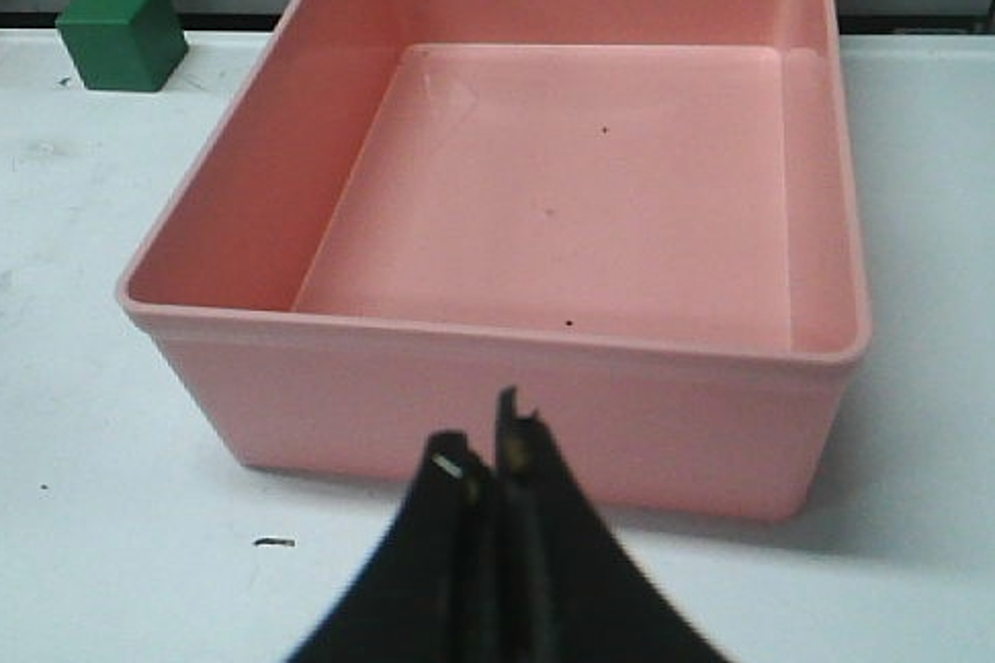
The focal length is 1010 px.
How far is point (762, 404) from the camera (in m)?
0.306
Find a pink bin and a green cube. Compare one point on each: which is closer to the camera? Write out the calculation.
Pink bin: pixel (531, 150), depth: about 52.5 cm
Green cube: pixel (121, 33), depth: about 58.3 cm
Compare the depths: 52.5 < 58.3
Closer to the camera: pink bin
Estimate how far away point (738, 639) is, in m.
0.333
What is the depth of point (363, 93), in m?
0.543
